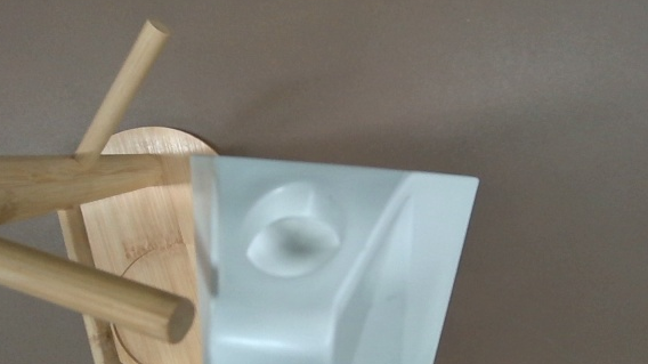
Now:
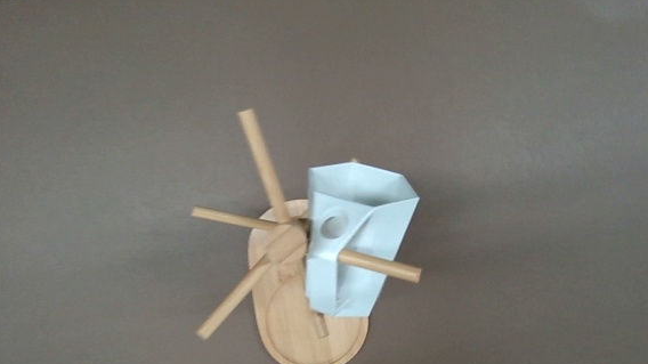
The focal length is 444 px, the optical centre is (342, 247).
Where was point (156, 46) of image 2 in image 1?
out of view
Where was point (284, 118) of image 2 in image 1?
out of view
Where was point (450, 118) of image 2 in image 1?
out of view
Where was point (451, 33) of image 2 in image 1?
out of view
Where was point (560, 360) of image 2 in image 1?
[545, 352]
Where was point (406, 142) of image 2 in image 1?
[320, 33]
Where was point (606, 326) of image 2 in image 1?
[608, 305]
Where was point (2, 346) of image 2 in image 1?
out of view
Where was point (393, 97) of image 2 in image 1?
out of view
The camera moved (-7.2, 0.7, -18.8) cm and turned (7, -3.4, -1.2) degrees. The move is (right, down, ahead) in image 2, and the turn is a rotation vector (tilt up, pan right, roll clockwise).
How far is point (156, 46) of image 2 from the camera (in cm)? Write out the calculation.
In image 1: out of view, so can't triangulate
Depth by eye ≈ 51.4 cm
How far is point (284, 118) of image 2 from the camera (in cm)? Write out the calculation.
In image 1: out of view, so can't triangulate
Depth by eye ≈ 53.3 cm
